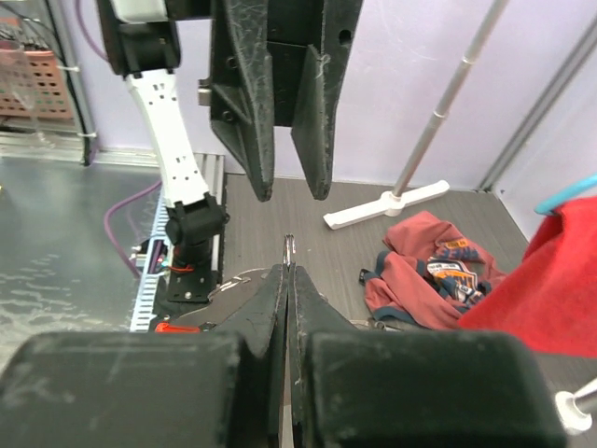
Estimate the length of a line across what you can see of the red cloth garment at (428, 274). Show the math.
Real size ~ 19.9 cm
Edge pixels: (395, 316), (461, 234)
Size in the image = sqrt((461 - 395)**2 + (316 - 234)**2) = 105 px
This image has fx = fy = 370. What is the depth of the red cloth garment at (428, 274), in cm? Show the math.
Depth = focal length * real size / size in the image = 370 * 19.9 / 105 = 70.1 cm
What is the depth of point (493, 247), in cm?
82.8
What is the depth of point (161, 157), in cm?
52.3
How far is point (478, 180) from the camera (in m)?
1.014
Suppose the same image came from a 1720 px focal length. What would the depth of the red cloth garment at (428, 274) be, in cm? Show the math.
Depth = focal length * real size / size in the image = 1720 * 19.9 / 105 = 326.0 cm
